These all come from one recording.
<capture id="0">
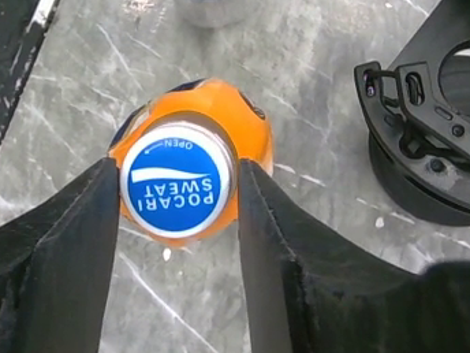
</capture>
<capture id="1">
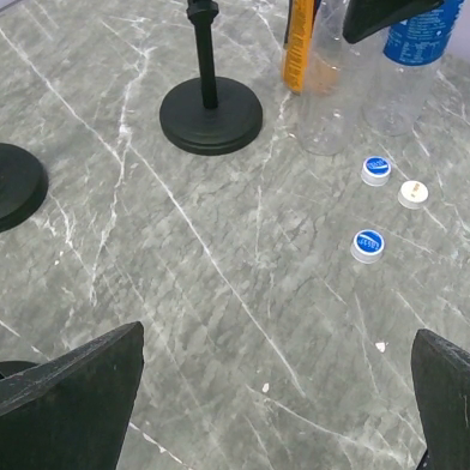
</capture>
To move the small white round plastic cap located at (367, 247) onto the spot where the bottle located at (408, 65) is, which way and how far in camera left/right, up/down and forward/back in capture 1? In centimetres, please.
Right by 4.3 cm / up by 18.1 cm / forward by 1.4 cm.

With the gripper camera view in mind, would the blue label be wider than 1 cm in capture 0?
Yep.

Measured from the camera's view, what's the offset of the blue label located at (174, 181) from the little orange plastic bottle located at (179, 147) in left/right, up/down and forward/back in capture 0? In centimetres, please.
Left by 0.1 cm / down by 0.9 cm / back by 0.1 cm.

